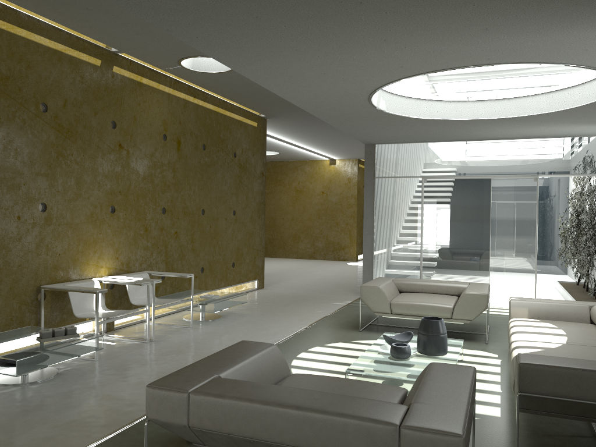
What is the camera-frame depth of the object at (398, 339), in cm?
482.1
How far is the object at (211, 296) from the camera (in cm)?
687.9
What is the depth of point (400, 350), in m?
4.373
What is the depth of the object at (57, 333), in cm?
450.3
